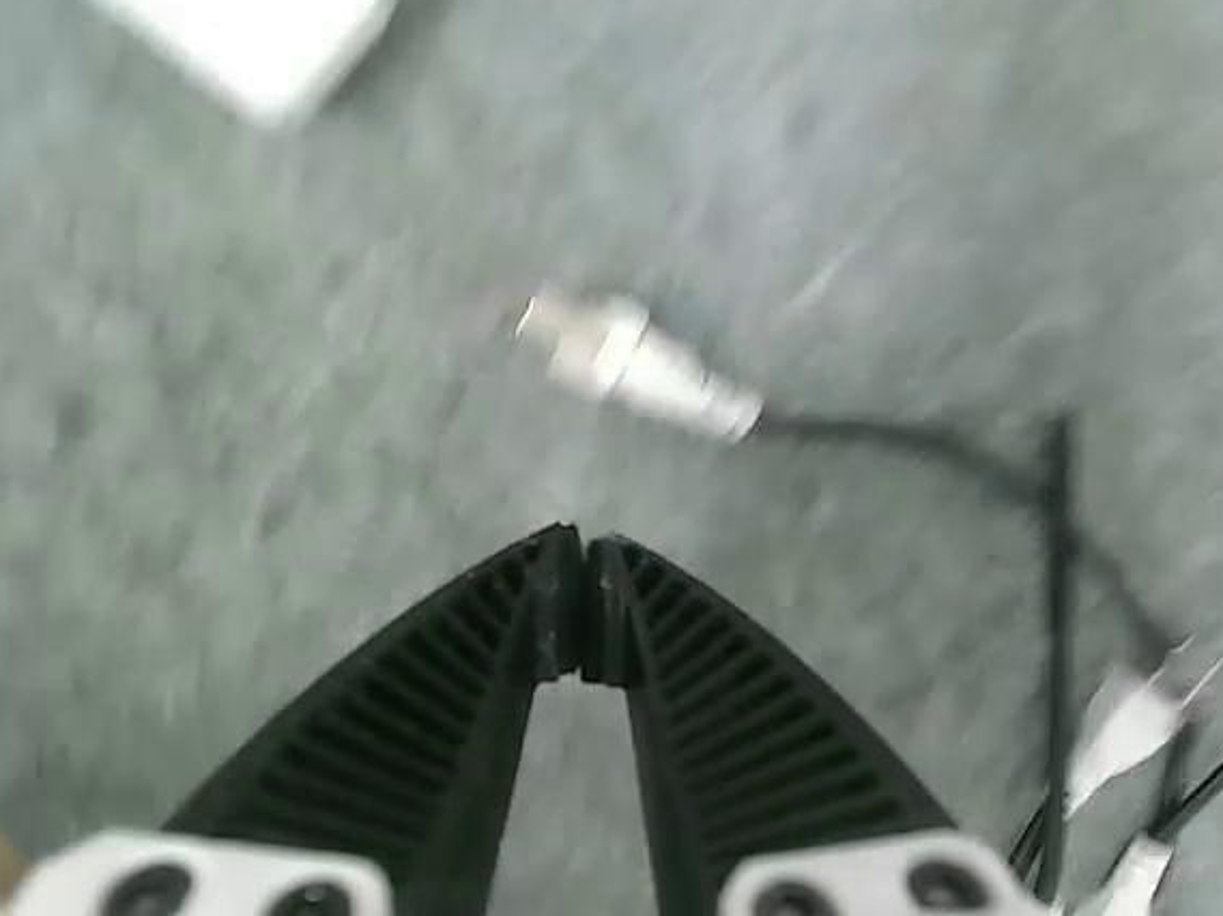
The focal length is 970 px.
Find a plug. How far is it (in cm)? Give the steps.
Location: (605, 351)
Edges: (528, 307), (755, 421)
Size in the image = sqrt((755 - 528)^2 + (421 - 307)^2) = 254 px
Physical size: about 5.2 cm
Distance = focal length * physical size / size in the image = 970 * 5.2 / 254 = 19.9 cm
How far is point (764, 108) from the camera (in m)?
0.186
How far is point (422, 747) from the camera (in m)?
0.090
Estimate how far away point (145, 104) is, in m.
0.165
